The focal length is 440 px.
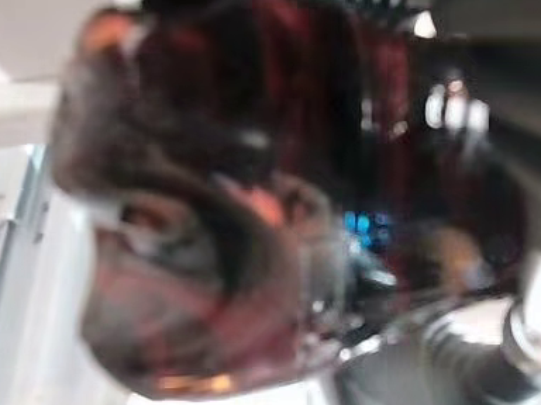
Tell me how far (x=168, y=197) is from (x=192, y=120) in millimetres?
15

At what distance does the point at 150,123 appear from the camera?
88mm

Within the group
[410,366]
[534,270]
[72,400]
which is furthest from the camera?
[72,400]

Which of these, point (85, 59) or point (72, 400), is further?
point (72, 400)

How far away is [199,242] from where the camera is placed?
3.55 inches

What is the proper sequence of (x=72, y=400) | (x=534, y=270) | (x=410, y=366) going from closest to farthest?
(x=534, y=270) → (x=410, y=366) → (x=72, y=400)

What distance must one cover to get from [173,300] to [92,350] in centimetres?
1.9

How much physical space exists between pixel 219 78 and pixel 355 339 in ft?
0.20

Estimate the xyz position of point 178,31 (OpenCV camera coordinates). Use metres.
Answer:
(-0.015, -0.029, 0.089)

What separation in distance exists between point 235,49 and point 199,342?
5.7 centimetres

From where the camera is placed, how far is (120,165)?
0.290 ft

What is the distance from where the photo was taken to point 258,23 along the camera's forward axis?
0.296 feet

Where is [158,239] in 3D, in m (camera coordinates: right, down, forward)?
(-0.021, 0.008, 0.090)

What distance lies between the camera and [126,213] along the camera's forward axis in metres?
0.09

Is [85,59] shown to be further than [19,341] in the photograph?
No

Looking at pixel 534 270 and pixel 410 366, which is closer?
pixel 534 270

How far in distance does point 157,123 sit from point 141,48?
1.3 cm

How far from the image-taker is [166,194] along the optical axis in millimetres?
88

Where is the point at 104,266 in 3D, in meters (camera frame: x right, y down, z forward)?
(-0.032, 0.013, 0.093)

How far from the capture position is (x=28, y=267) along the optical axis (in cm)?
29.0

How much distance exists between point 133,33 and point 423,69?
55 mm

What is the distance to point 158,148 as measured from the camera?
8.8 cm

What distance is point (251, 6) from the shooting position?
0.09 meters
